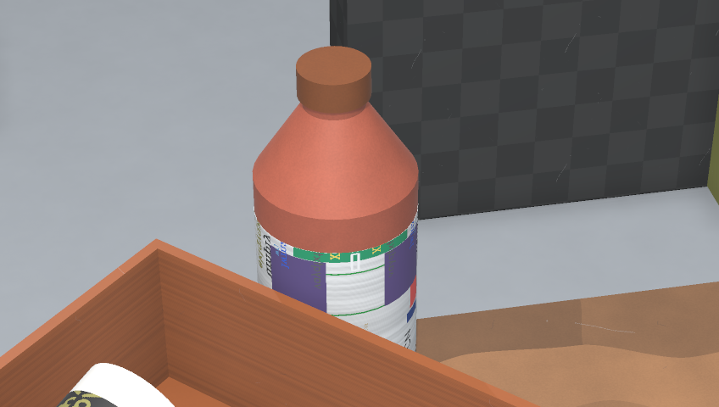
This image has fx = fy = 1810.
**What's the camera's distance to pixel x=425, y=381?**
713 mm

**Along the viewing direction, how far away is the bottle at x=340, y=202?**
718 mm

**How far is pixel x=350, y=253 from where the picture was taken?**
729 mm

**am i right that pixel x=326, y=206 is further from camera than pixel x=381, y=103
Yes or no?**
No

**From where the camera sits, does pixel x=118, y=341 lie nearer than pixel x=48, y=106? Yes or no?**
Yes

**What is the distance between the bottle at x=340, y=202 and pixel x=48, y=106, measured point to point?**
1859 mm

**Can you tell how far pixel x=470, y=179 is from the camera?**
2271 mm

